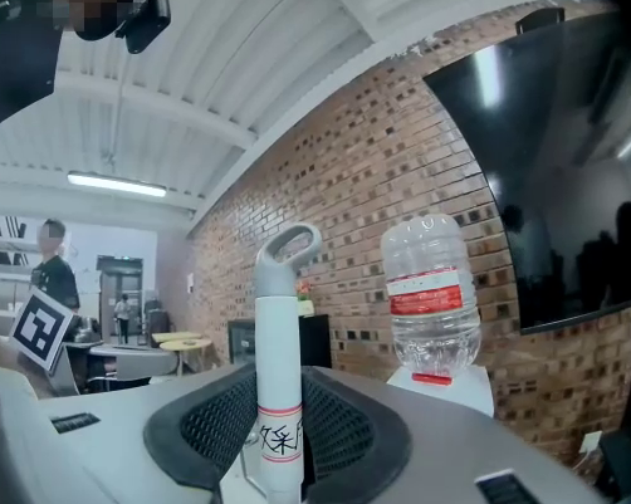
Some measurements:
(1) What's the distance to point (338, 118) from the camera position? Report lengths in cm. Round it. Just the number.
Solution: 117
(2) the depth at the upright white handle? Report lengths in cm. Round it. Just the number.
Solution: 6
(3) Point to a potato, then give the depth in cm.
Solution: Not in the image.
